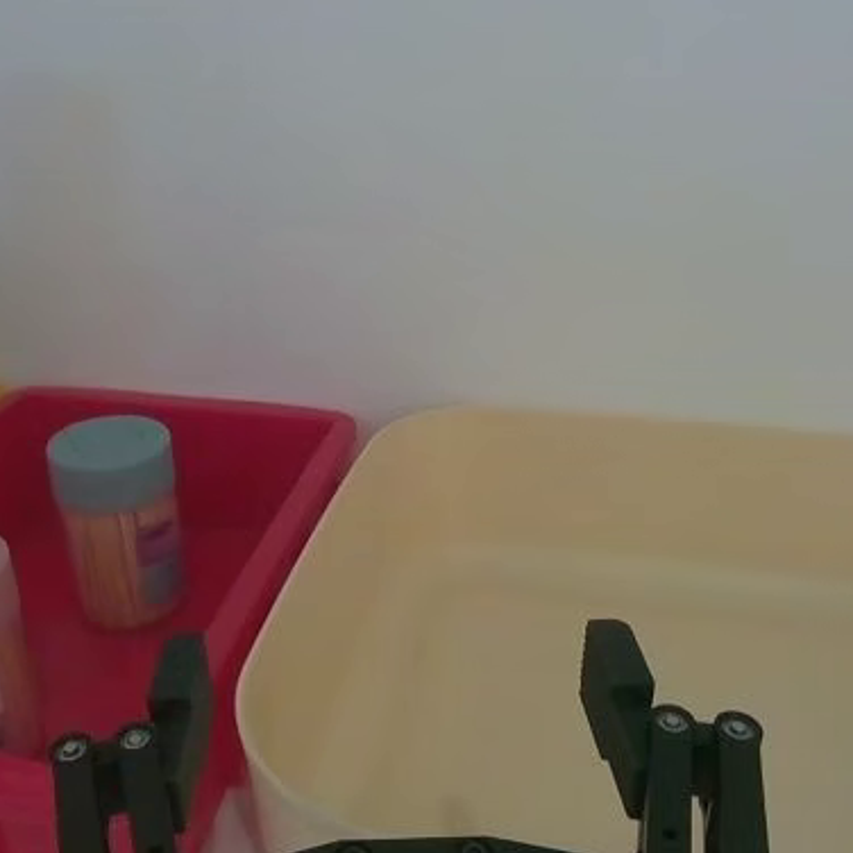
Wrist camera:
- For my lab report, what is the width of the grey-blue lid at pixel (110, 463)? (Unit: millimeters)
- Something like 46 mm.
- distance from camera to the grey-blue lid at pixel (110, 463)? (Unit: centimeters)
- Approximately 33.3 cm.
